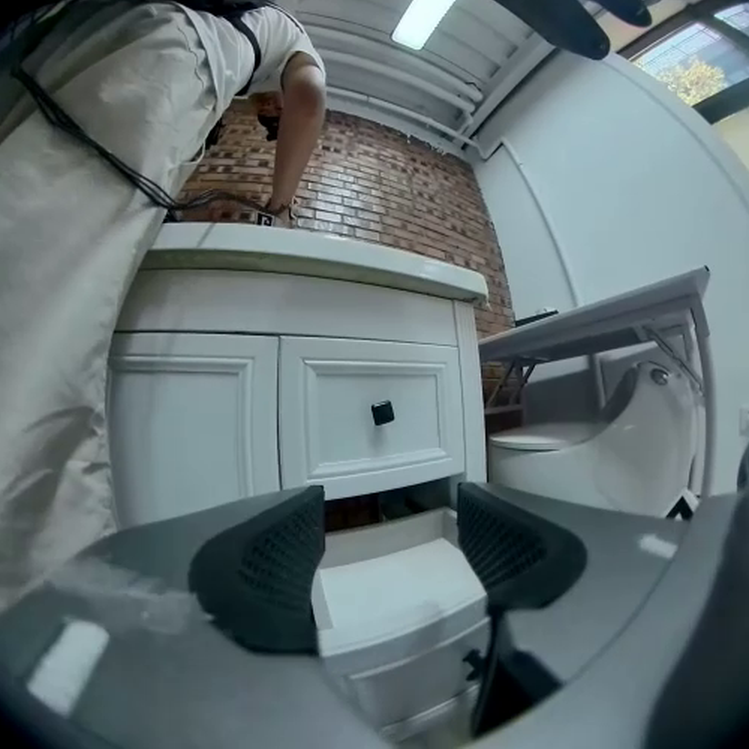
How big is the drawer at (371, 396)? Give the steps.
Physical size ≈ 21.8 cm
Edge pixels: (371, 340), (371, 492)
Size in the image = 492 - 340 = 152 px
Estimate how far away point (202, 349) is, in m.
0.246
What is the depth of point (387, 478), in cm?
30.3
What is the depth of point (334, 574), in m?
0.252
